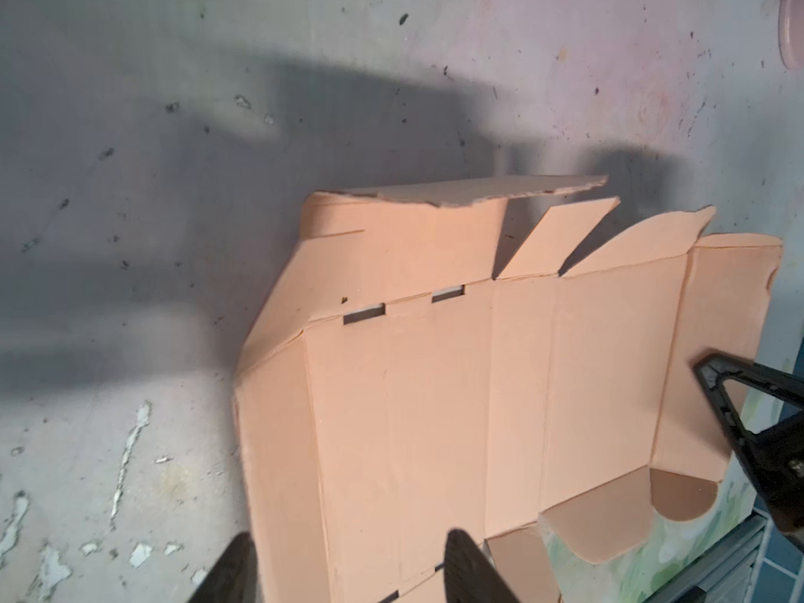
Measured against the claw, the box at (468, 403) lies right.
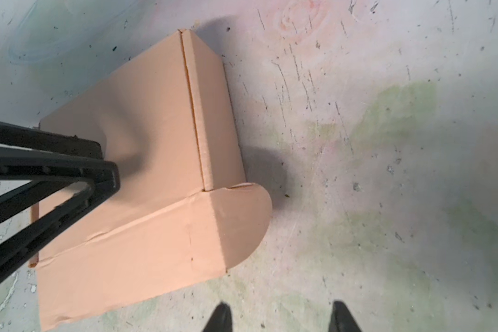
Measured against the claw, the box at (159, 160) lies left.
